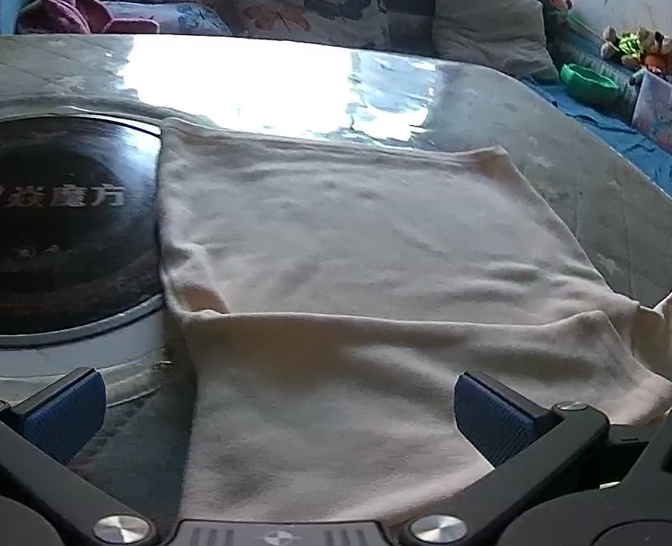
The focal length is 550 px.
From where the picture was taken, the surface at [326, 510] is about 174 millimeters away.
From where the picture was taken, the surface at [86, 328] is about 224 millimeters away.
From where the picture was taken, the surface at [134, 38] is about 536 millimeters away.
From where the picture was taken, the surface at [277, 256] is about 288 millimeters away.
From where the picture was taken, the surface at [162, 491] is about 174 millimeters away.
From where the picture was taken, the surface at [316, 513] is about 172 millimeters away.
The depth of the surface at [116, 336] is 226 millimeters.
